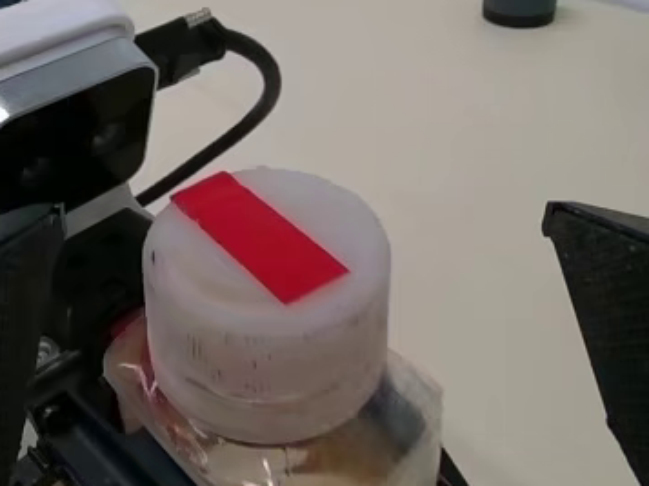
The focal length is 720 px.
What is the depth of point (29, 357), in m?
0.09
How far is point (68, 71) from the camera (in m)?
0.14
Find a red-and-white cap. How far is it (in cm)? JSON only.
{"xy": [269, 266], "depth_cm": 10.4}
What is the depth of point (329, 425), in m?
0.11
